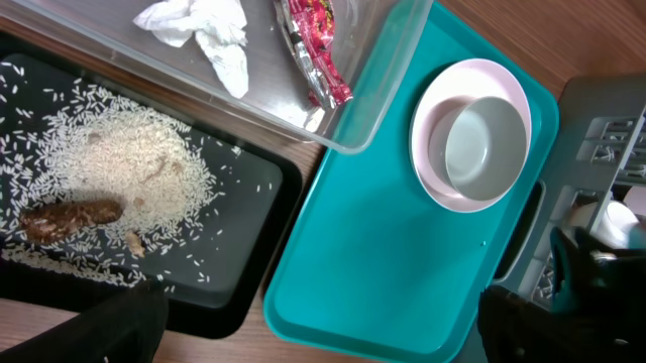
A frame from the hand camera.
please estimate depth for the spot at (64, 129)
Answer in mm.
The camera sees the spot at (64, 129) at a depth of 269mm.
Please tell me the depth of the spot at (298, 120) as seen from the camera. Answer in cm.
The spot at (298, 120) appears at a camera distance of 33.8cm.
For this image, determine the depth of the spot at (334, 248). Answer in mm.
Looking through the camera, the spot at (334, 248) is about 378mm away.
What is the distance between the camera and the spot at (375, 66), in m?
Seen from the camera, the spot at (375, 66) lies at a depth of 0.325m.
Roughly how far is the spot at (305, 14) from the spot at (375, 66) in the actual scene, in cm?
A string stretched from the spot at (305, 14) to the spot at (375, 66) would measure 8.3cm.
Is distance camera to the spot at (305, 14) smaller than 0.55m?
yes
